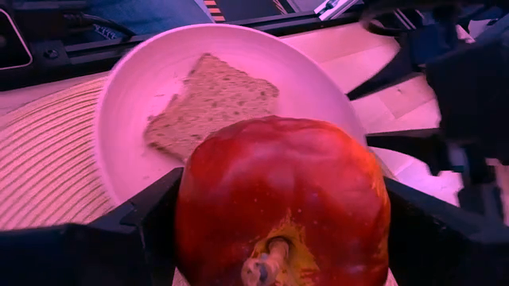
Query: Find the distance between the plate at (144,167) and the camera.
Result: 0.164 m.
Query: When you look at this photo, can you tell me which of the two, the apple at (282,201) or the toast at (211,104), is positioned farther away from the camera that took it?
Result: The toast.
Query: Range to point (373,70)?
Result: 0.342 m.
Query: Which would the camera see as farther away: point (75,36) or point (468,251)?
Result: Point (75,36).
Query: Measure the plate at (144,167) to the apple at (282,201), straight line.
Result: 0.121 m.
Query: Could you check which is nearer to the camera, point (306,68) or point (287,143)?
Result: Point (287,143).
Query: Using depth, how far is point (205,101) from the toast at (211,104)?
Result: 0.005 m.
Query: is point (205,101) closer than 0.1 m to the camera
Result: No.
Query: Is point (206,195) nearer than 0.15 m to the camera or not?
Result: Yes.
